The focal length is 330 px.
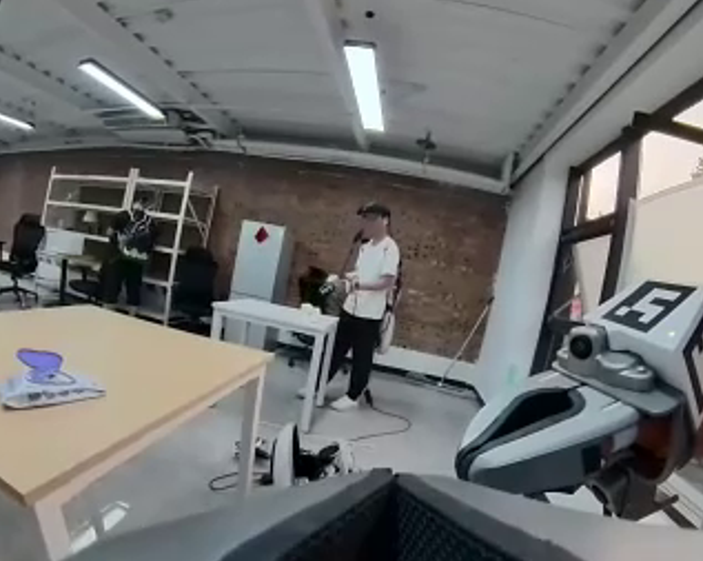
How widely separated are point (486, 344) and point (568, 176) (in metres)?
2.18

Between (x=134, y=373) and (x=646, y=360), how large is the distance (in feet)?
3.50

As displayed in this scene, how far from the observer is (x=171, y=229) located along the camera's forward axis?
472.7cm

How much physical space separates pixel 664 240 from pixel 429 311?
115.06 inches

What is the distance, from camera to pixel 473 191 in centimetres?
418.3

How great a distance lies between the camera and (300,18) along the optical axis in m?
2.26

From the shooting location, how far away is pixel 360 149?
4389 mm

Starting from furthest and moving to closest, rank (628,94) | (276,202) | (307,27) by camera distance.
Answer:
(276,202) > (307,27) > (628,94)

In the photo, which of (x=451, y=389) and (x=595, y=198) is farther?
(x=451, y=389)

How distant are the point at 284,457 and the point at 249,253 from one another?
3015 millimetres

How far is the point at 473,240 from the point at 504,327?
1288mm

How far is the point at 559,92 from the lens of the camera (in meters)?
2.27

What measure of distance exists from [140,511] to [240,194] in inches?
167.98

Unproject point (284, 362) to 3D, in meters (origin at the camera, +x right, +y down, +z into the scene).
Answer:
(-0.786, 0.947, 3.809)

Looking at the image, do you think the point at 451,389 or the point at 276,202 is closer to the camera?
the point at 451,389

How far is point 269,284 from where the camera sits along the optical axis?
3.98 m

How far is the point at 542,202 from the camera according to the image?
294.6cm

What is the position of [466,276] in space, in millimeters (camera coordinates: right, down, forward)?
(1488, -72, 4171)

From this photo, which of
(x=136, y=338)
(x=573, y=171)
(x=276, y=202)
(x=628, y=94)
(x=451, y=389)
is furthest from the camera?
(x=276, y=202)

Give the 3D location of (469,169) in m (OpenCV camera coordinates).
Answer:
(1.539, -1.509, 4.219)

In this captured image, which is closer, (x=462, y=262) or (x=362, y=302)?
(x=362, y=302)

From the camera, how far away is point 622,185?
1940 millimetres

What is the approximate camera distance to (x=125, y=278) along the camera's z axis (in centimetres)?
379.3
